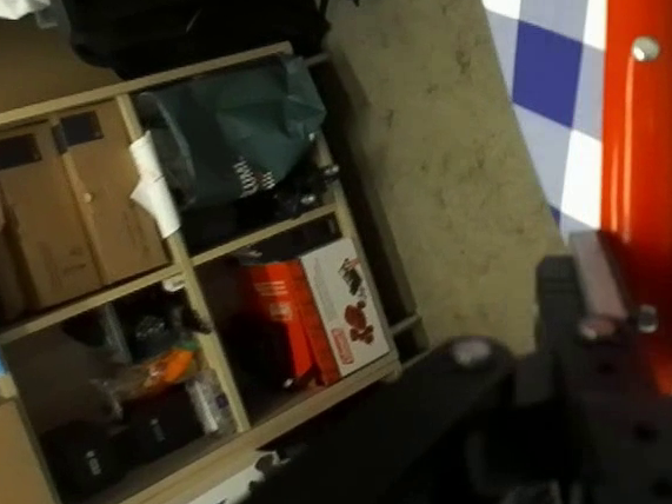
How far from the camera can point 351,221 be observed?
2074 millimetres

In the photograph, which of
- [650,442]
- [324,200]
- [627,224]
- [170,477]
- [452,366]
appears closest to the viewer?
[650,442]

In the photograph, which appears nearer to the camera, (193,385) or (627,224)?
(627,224)

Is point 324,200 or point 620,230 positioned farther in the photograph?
point 324,200

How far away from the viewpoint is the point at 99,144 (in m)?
2.003

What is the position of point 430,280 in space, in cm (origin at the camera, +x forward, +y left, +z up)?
(196.1, -21.4, -6.6)

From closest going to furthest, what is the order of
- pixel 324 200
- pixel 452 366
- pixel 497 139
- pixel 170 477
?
pixel 452 366 < pixel 497 139 < pixel 170 477 < pixel 324 200

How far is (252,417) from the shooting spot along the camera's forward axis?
2069 millimetres

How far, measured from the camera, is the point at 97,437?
6.753ft

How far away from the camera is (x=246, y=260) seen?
7.047 ft

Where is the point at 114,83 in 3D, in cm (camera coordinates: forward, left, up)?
(199.0, 47.6, 37.4)

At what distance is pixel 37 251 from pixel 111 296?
178 millimetres

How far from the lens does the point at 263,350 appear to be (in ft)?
7.313

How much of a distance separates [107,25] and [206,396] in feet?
3.070

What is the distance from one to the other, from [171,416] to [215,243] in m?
0.415

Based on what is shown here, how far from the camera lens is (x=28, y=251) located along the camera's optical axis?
198.4cm

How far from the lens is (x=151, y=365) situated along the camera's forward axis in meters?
2.139

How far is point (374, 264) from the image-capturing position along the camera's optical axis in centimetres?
215.1

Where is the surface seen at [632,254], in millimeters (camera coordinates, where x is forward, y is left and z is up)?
(160, -57, -1)

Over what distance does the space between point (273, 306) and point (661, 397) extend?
6.753 ft

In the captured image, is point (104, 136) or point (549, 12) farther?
point (104, 136)

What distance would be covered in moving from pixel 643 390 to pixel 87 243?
2.016 m

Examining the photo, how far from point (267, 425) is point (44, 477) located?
445 millimetres
